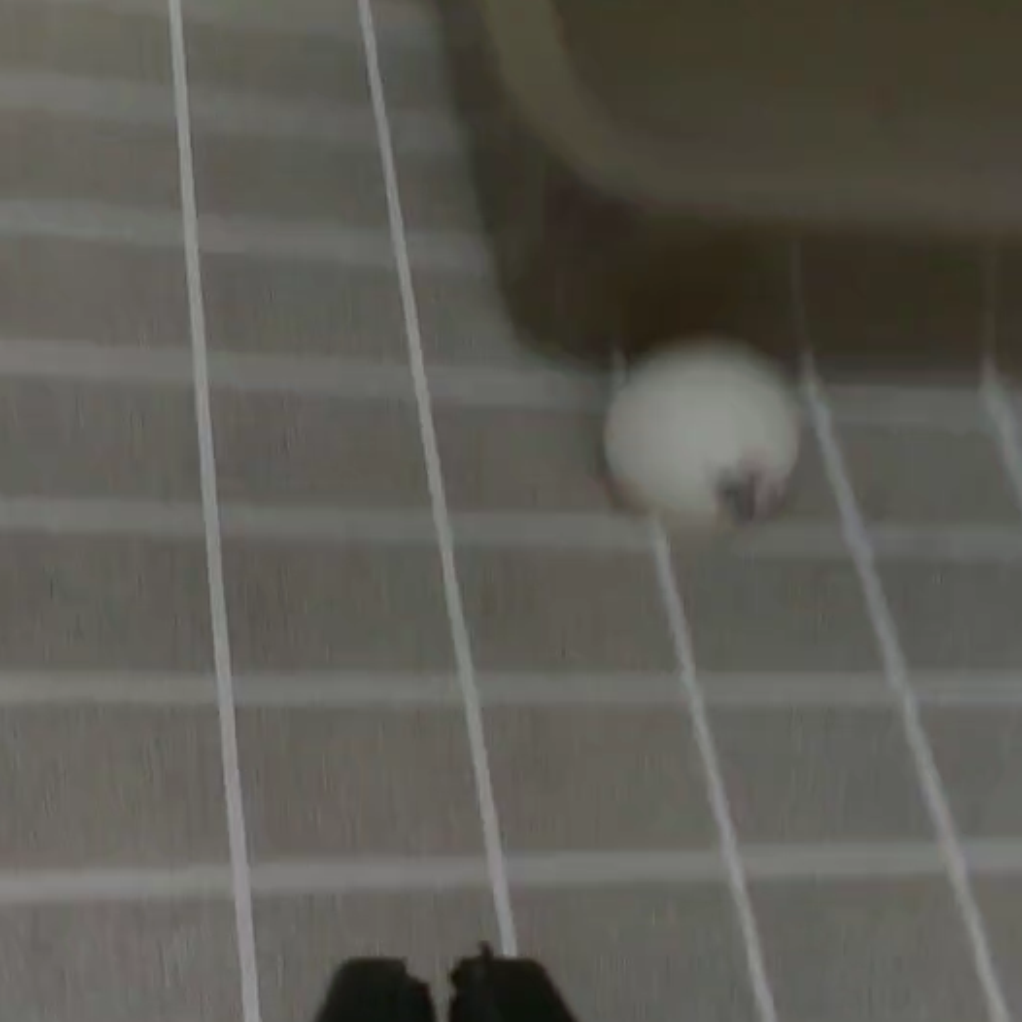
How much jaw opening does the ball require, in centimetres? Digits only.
4.1
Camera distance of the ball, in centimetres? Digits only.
36.2
